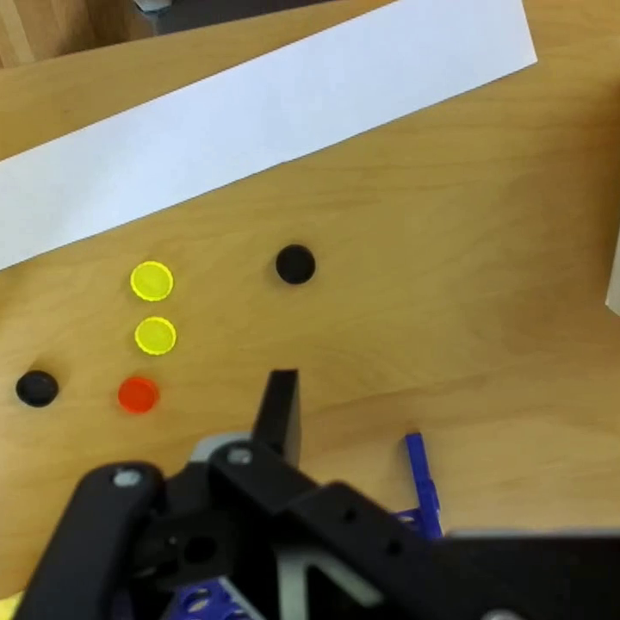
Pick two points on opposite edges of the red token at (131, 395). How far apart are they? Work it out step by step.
Real span ≈ 3.6 cm
Edges: (117, 395), (159, 395)
Span in pixels = 159 - 117 = 42 px
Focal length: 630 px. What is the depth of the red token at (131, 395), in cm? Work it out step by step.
Depth = focal length * real span / span in pixels = 630 * 3.6 / 42 = 54.0 cm
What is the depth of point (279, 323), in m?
0.531
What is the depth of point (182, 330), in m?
0.528
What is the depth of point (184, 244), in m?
0.501
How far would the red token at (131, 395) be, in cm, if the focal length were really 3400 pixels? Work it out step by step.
Depth = focal length * real span / span in pixels = 3400 * 3.6 / 42 = 291.4 cm
